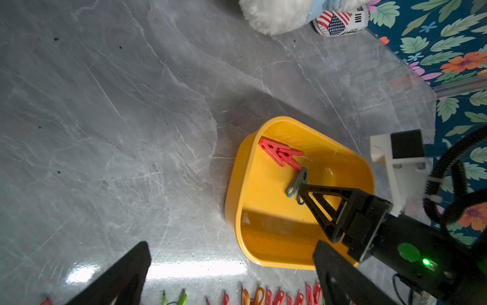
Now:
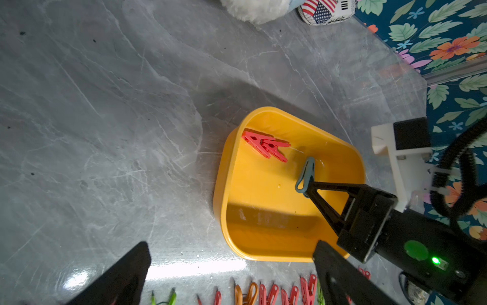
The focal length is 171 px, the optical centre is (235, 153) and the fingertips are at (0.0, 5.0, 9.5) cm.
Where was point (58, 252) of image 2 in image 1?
[78, 248]
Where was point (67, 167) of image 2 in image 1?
[90, 166]
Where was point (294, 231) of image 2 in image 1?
[301, 238]
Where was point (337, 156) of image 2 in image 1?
[346, 166]
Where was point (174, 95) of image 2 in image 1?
[192, 101]
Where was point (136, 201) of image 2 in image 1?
[152, 202]
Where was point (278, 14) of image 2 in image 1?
[295, 27]
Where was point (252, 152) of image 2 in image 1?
[267, 159]
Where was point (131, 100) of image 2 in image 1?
[151, 104]
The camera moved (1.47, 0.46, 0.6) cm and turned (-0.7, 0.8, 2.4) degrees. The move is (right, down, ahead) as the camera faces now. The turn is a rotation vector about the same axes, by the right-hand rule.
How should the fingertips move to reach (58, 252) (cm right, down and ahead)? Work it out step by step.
Match in image 1: (78, 248)
Lens distortion: small
Without the rotation = (78, 248) rotated by (0.7, -0.8, -2.4) degrees = (79, 253)
Parallax in x = 79 - 58 = 21 px
Pixels from centre = 79 - 235 = -156 px
Depth = (focal length * move right - pixels from centre * move ahead) / parallax = (171 * 1.47 - (-156) * 0.6) / 21 = (251.37 - (-93.6)) / 21 = 344.97 / 21 = 16.4 cm
Right of the camera: about -17.2 cm
Down from the camera: about 9.0 cm
From the fingertips = (right, down, depth) - fingertips = (-17.2, 9.0, 16.4) - (0.0, 5.0, 9.5) = (-17.2, 4.0, 6.9) cm
Between the fingers? no
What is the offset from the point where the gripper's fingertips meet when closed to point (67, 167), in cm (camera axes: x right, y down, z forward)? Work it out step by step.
Match in image 1: (90, 166)
Lens distortion: small
Without the rotation = (90, 166) rotated by (0.7, -0.8, -2.4) degrees = (87, 170)
Parallax in x = 87 - 67 = 20 px
Pixels from centre = 87 - 235 = -148 px
Depth = (focal length * move right - pixels from centre * move ahead) / parallax = (171 * 1.47 - (-148) * 0.6) / 20 = (251.37 - (-88.8)) / 20 = 340.17 / 20 = 17.0 cm
Right of the camera = (x - centre x) * depth / focal length = (67 - 235) * 17.0 / 171 = -16.7 cm
Down from the camera = (y - centre y) * depth / focal length = (167 - 153) * 17.0 / 171 = 1.4 cm
From the fingertips = (right, down, depth) - fingertips = (-16.7, 1.4, 17.0) - (0.0, 5.0, 9.5) = (-16.7, -3.6, 7.5) cm
Between the fingers? no
